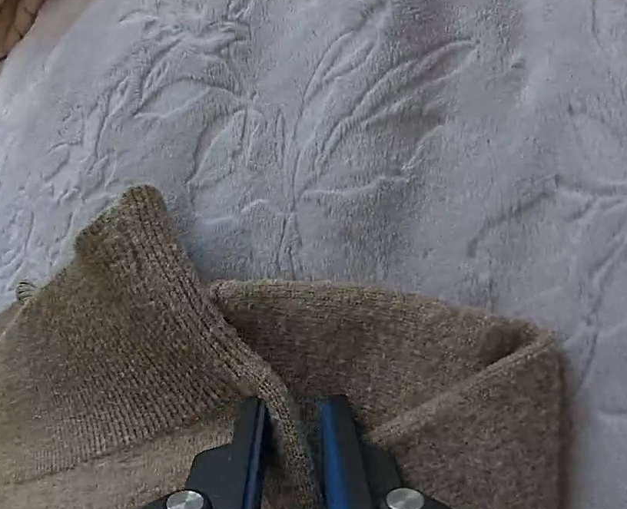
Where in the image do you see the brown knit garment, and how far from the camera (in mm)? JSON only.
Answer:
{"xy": [117, 382], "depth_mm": 147}

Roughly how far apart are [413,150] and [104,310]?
0.375 feet

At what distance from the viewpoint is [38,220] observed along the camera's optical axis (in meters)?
0.205

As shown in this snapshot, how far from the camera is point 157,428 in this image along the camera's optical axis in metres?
0.137

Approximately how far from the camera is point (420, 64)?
0.412 feet

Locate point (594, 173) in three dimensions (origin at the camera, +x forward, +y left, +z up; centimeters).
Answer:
(9.6, -6.6, 2.0)

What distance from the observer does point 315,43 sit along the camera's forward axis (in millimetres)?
145

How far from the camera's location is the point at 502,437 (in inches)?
3.48

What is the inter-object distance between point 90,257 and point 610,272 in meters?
0.160

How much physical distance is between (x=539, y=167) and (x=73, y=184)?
0.187 meters

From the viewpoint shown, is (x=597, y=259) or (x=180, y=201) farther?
(x=180, y=201)

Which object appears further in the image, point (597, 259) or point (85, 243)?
point (85, 243)

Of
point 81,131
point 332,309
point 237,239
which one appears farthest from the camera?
point 81,131

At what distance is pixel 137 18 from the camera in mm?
196

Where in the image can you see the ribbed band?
(148,291)

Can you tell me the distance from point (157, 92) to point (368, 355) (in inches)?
5.31

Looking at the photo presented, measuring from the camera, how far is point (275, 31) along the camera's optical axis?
0.155 meters

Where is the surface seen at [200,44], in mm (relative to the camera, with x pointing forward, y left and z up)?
(171, 44, 84)

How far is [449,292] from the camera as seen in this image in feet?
0.363
